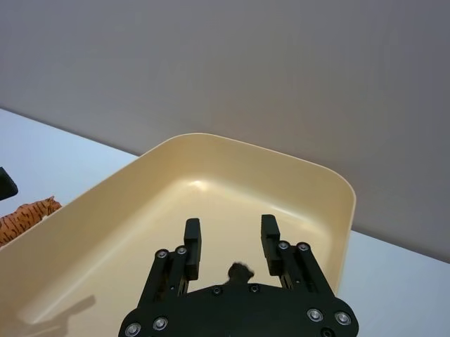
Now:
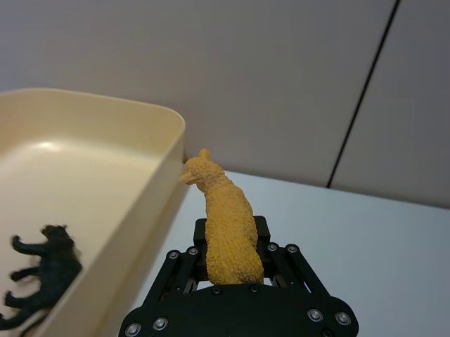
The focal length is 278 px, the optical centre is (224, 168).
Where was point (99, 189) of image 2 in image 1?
[251, 241]
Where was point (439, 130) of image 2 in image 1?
out of view
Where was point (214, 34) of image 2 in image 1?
[415, 103]
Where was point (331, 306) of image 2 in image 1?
on the gripper
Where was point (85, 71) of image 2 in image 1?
[249, 122]
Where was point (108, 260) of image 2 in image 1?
out of view
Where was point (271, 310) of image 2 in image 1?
on the gripper
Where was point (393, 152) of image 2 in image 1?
out of view
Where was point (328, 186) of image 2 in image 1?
out of view
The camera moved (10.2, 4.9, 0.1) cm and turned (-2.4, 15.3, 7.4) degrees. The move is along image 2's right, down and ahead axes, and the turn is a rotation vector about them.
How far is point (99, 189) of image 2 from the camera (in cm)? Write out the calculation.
Same point in image 1: (251, 241)
Lens distortion: small
Without the rotation = (251, 241) rotated by (2.4, -15.3, -7.4) degrees = (185, 230)
Disparity in x = 185 − 99 = 86 px
Pixels from centre = 185 − 224 = -39 px
Depth = (focal length × move right − pixels from centre × move ahead) ÷ disparity = (278 × 10.2 − (-39) × 0.1) ÷ 86 = (2835.6 − (-3.9)) ÷ 86 = 2839.5 ÷ 86 = 33.0 cm
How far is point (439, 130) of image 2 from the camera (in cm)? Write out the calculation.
Same point in image 1: out of view, so can't triangulate
Depth ≈ 28.6 cm
